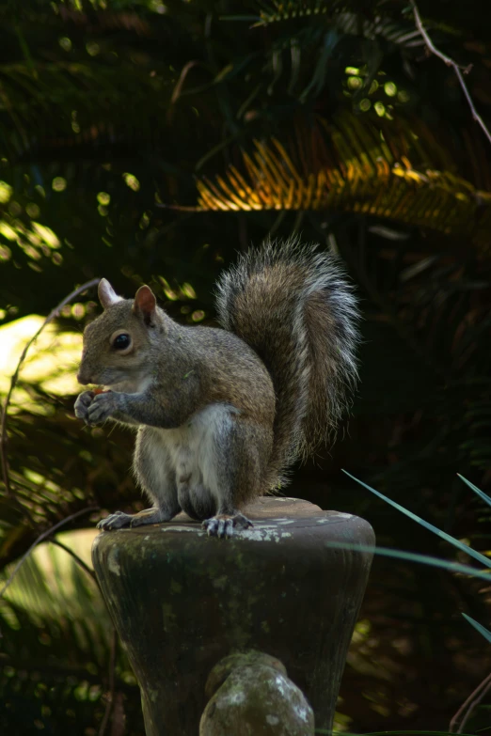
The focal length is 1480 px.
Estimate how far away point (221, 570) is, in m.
1.00
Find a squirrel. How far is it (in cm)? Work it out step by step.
Pixel: (224, 382)
Opposite edges: (100, 523), (342, 277)
Size in pixels = √((342 - 100)² + (523 - 277)²) = 345 px
Actual size ≈ 26.0 cm
Distance from the camera = focal length × actual size / size in pixels = 1480 × 26.0 / 345 = 111.5 cm
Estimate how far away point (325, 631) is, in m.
1.03
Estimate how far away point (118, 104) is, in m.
1.46
